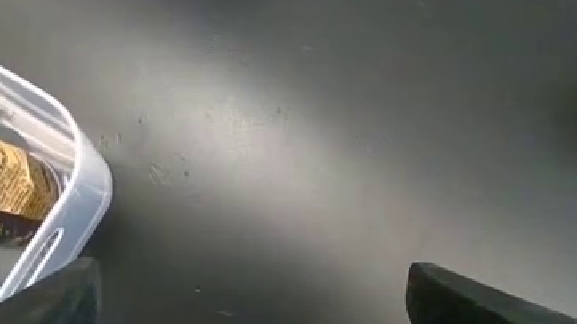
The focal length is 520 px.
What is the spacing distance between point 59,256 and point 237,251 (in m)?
0.084

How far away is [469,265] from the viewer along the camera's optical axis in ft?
0.857

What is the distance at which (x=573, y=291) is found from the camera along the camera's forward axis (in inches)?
10.36

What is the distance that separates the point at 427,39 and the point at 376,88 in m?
0.037

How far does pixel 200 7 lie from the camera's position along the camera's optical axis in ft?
0.890

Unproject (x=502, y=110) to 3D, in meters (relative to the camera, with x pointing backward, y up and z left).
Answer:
(-0.276, 0.024, -0.104)

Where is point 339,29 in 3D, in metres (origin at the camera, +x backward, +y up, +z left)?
(-0.276, 0.067, -0.025)

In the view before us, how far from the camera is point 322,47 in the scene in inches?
10.76

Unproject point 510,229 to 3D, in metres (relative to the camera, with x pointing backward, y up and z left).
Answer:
(-0.266, -0.033, -0.105)

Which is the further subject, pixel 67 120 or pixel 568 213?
pixel 568 213

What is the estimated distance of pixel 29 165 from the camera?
0.695 feet

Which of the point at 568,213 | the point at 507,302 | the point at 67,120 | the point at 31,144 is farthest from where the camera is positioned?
the point at 568,213

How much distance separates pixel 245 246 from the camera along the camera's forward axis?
25.3 centimetres

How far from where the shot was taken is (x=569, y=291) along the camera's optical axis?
0.263 meters

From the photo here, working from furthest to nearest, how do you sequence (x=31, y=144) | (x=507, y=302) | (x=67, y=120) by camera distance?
(x=31, y=144) > (x=67, y=120) > (x=507, y=302)

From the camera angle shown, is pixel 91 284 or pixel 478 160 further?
pixel 478 160

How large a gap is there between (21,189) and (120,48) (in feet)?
0.318

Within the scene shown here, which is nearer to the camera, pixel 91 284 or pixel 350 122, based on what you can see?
pixel 91 284

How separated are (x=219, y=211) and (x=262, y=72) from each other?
74 millimetres

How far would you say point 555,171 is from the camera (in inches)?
10.73

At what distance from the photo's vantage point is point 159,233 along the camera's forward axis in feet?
0.820

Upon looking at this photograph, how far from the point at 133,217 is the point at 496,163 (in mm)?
180

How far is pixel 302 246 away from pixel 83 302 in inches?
6.79
